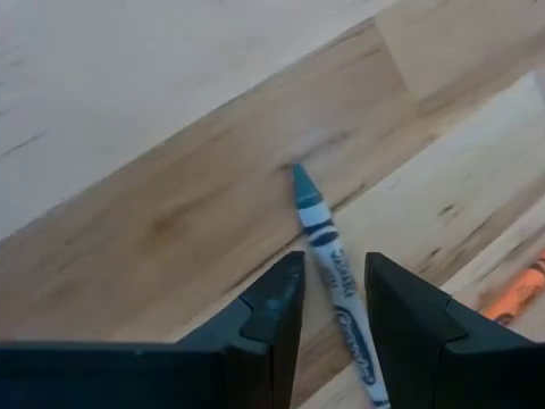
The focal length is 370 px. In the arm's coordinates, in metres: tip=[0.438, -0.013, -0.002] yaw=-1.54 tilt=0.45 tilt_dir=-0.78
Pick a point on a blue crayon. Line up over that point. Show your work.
Blue crayon: pixel (324, 243)
Where the gripper would land: (337, 271)
Gap right in the picture ≈ -0.005 m
Gap up in the picture ≈ 0.009 m
Picture right, in the arm's axes = (cos(yaw), sin(yaw)) = (cos(-1.54), sin(-1.54)) = (0.031, -1.000)
Picture up, in the arm's axes = (-sin(yaw), cos(yaw)) = (1.000, 0.031)
Move = gap right · picture right + gap up · picture up = -0.005 · (0.031, -1.000) + 0.009 · (1.000, 0.031) = (0.009, 0.005) m
Goal = tip + move = (0.438, -0.013) + (0.009, 0.005) = (0.447, -0.008) m
Length of the move = √(0.009² + 0.005²) = 0.010 m
Lined up already (within 0.02 m)? 0.010 < 0.02, so yes
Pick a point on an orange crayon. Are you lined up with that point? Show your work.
Orange crayon: pixel (530, 278)
Where the gripper would land: (337, 271)
Gap right in the picture ≈ 0.077 m
Gap up in the picture ≈ -0.007 m
Picture right, in the arm's axes = (cos(yaw), sin(yaw)) = (cos(-1.54), sin(-1.54)) = (0.031, -1.000)
Picture up, in the arm's axes = (-sin(yaw), cos(yaw)) = (1.000, 0.031)
Move = gap right · picture right + gap up · picture up = 0.077 · (0.031, -1.000) + (-0.007) · (1.000, 0.031) = (-0.005, -0.077) m
Goal = tip + move = (0.438, -0.013) + (-0.005, -0.077) = (0.433, -0.090) m
Length of the move = √((-0.005)² + (-0.077)²) = 0.077 m
Lined up (within 0.02 m)? 0.077 ≥ 0.02, so no
